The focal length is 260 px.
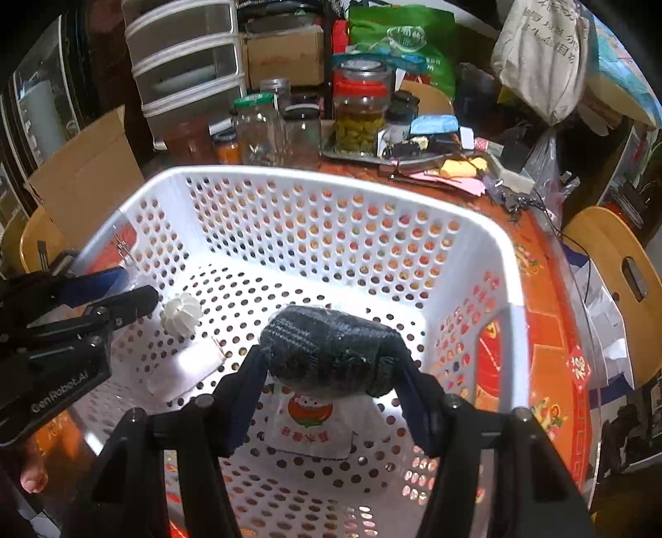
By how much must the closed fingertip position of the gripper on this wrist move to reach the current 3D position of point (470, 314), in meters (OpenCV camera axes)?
(0.096, -0.016, 0.024)

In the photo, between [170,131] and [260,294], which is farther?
[170,131]

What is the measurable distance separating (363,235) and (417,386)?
0.14 meters

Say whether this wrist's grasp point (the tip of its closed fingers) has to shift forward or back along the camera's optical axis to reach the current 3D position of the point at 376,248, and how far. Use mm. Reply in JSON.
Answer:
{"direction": "forward", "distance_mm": 73}

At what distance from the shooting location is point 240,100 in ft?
0.93

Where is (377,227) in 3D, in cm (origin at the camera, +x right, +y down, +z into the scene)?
(3.8, -4.3, 18.6)

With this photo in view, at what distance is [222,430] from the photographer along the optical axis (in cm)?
6.5

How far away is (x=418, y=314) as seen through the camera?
0.759 feet

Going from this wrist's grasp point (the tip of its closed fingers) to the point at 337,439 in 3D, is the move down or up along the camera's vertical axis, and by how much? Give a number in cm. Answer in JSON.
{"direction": "down", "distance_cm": 7.1}

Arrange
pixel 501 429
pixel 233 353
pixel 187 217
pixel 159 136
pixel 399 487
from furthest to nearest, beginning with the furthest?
pixel 159 136, pixel 187 217, pixel 233 353, pixel 399 487, pixel 501 429

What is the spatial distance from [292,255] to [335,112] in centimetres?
30.8

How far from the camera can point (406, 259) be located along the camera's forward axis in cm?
20.1

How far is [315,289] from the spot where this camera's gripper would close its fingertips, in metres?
0.13

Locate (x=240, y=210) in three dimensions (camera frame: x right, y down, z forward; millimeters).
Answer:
(-81, -69, 219)

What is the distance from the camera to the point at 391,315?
0.24 metres

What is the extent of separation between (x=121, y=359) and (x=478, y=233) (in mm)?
326

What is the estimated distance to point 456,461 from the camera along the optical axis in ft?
0.16

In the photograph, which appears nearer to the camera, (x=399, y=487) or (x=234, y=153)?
(x=399, y=487)

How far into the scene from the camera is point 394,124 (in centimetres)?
39.3

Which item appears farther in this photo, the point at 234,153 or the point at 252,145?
the point at 234,153

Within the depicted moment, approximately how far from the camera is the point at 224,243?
26.2 cm

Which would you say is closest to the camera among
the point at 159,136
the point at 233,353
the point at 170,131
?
the point at 233,353

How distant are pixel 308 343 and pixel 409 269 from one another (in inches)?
5.06

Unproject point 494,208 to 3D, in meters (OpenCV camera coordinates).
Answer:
(0.286, -0.130, 0.354)

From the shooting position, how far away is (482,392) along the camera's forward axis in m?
0.19

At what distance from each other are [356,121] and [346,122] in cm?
1.9

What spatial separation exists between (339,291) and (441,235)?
0.375 feet
